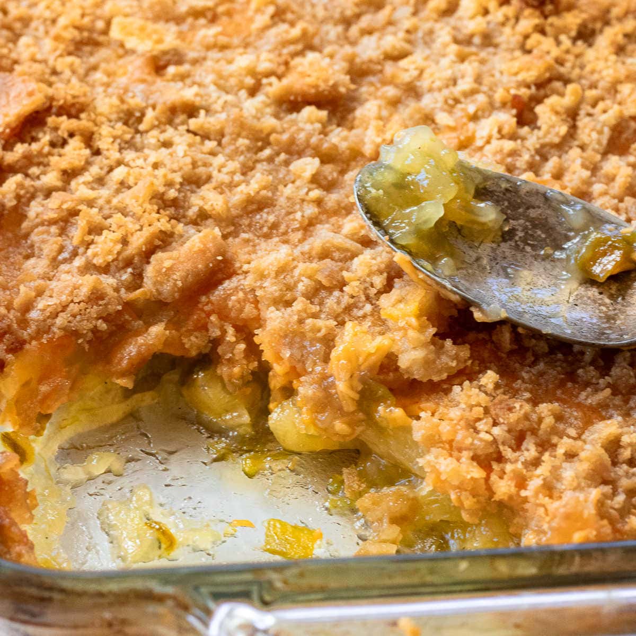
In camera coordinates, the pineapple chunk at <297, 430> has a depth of 263 millimetres.
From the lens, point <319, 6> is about 312 millimetres away.
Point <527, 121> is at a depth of 290 millimetres.
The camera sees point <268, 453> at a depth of 274 millimetres.
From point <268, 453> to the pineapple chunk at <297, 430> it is 14 millimetres.
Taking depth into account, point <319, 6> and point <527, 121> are 64 millimetres apart.
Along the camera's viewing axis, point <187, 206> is 275 millimetres out.
